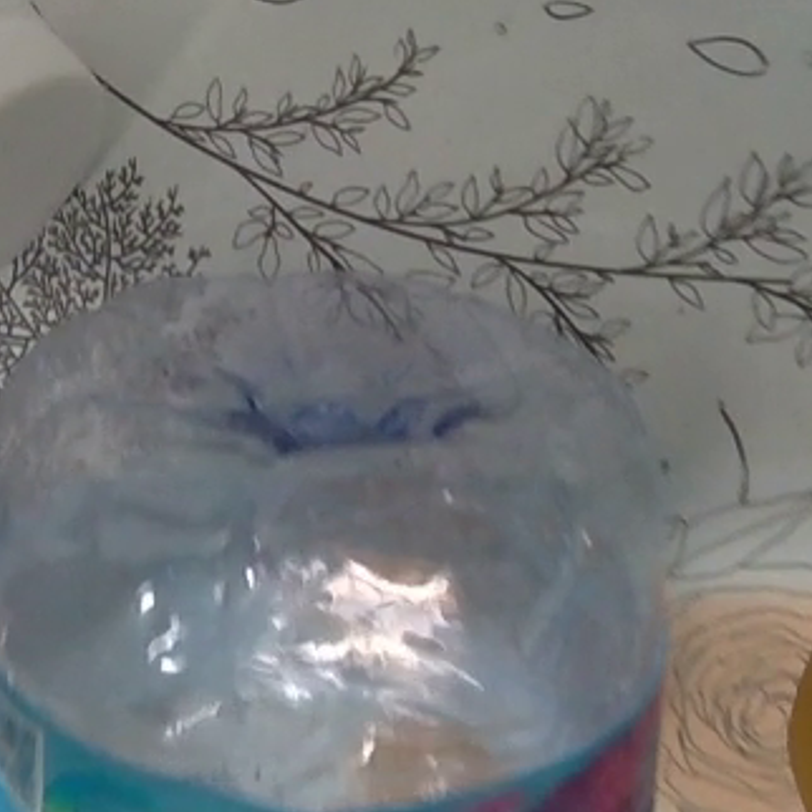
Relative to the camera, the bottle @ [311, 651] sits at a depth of 0.087 metres.
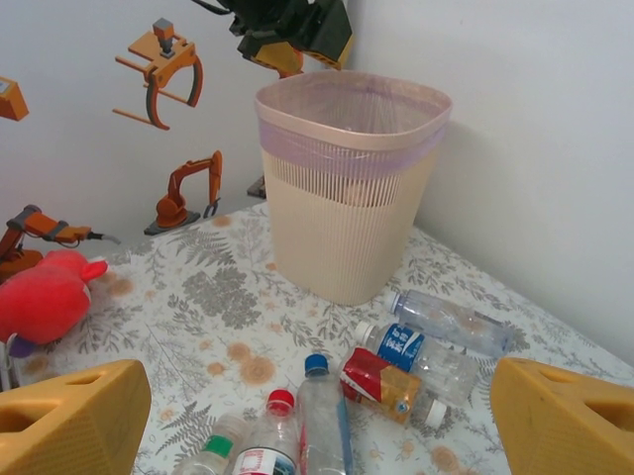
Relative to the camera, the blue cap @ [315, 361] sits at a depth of 0.500 metres.
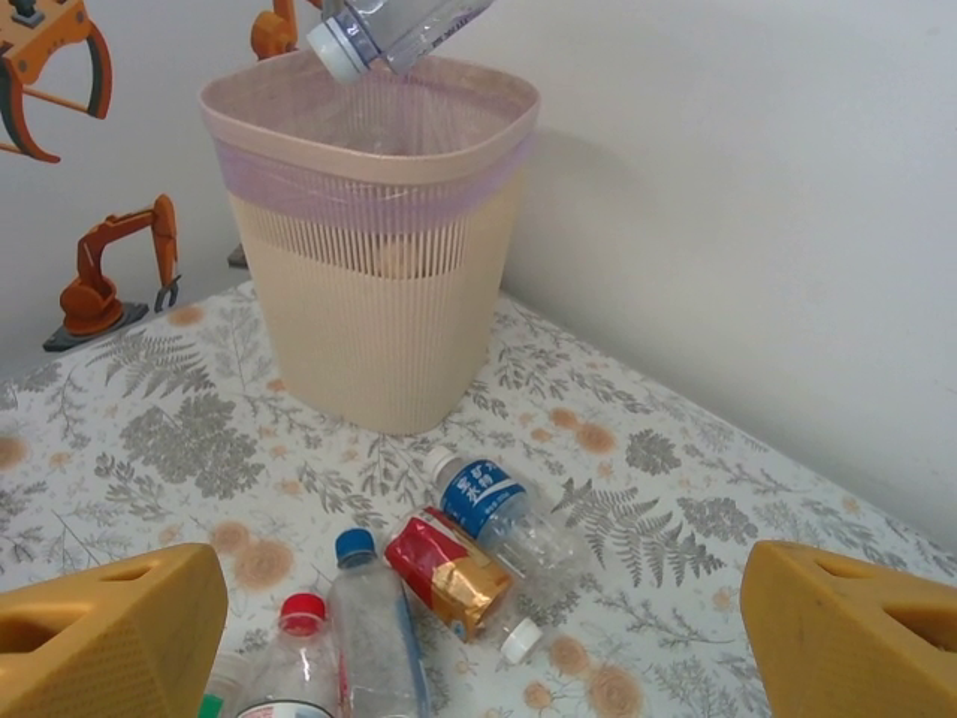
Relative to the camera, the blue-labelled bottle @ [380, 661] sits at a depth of 0.387 metres.
